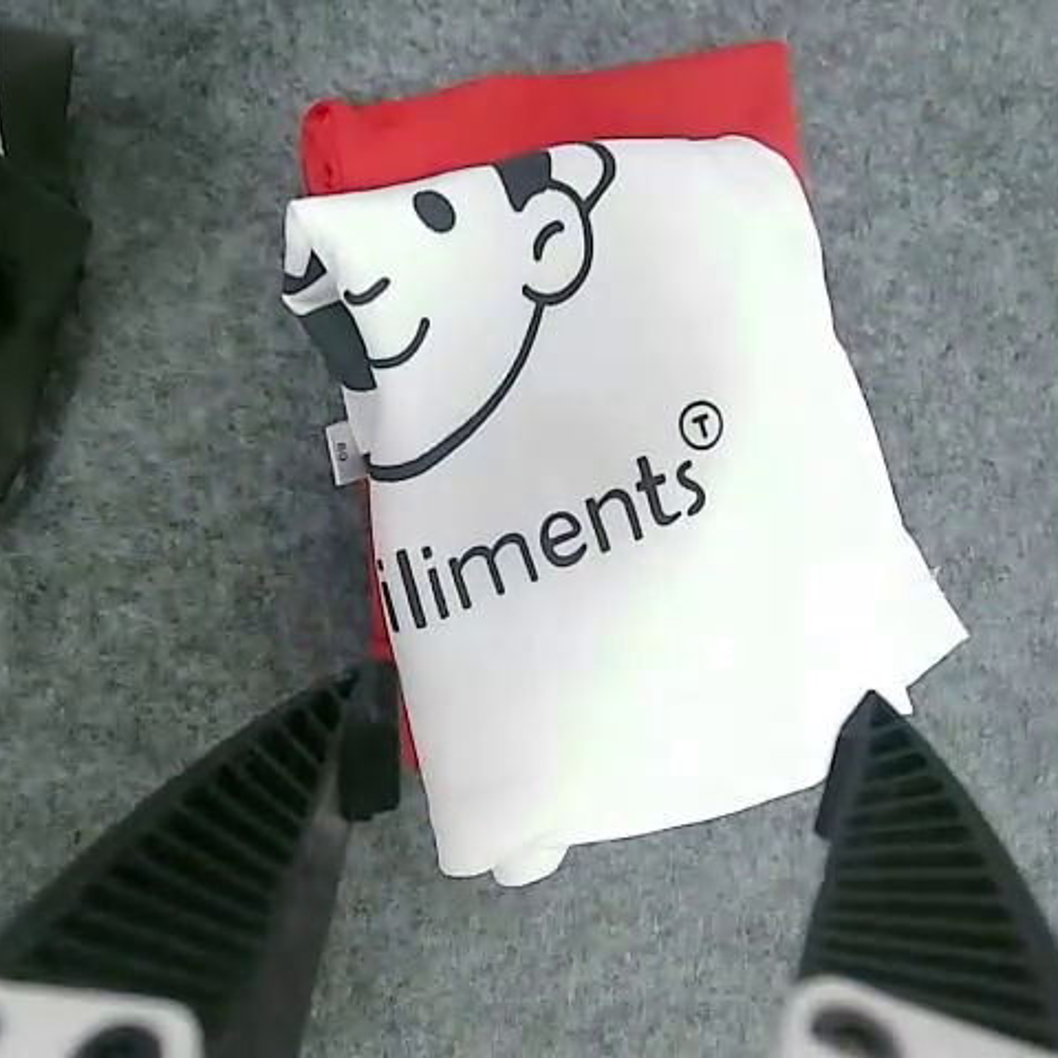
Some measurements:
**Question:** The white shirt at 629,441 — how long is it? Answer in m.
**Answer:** ~0.196 meters

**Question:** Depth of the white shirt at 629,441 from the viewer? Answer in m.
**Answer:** ~0.236 meters

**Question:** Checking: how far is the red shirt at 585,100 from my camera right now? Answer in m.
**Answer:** ~0.267 meters

